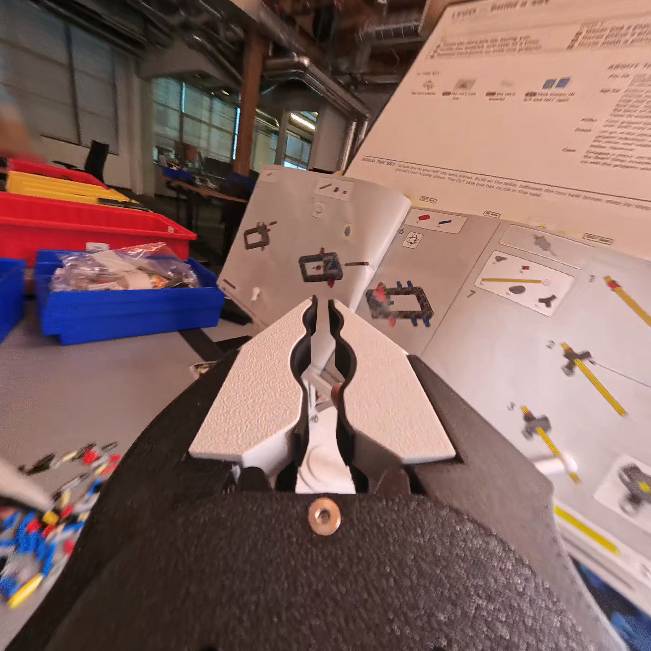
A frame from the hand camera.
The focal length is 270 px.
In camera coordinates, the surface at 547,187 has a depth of 8.6 inches.
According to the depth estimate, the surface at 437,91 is 11.5 inches from the camera.
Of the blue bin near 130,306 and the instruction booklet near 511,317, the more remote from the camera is the blue bin.
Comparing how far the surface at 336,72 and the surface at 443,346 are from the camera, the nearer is the surface at 443,346.
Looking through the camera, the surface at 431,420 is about 2.8 inches away.
